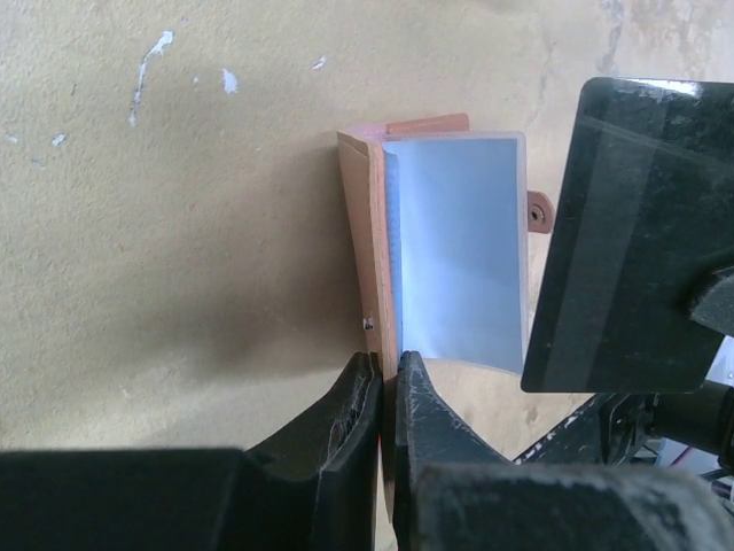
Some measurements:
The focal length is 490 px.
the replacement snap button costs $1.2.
<question>Has the point at 657,230 got more than 7in of space between it and the camera? Return JSON.</question>
<answer>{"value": false}</answer>
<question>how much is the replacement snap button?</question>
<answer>the replacement snap button costs $1.2.</answer>
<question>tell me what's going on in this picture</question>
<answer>black gripper fingers are pinching a tan-brown holder with pale see-through plastic sleeves over a worn tan surface, with a dark glossy panel off to one side.</answer>
<question>Find the depth of point 637,294. (in inches) Round it. Return JSON.</question>
<answer>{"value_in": 5}</answer>
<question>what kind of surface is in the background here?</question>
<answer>it's a worn tan surface with a few chipped, pale marks.</answer>
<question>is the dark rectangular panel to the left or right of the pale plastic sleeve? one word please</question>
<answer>right</answer>
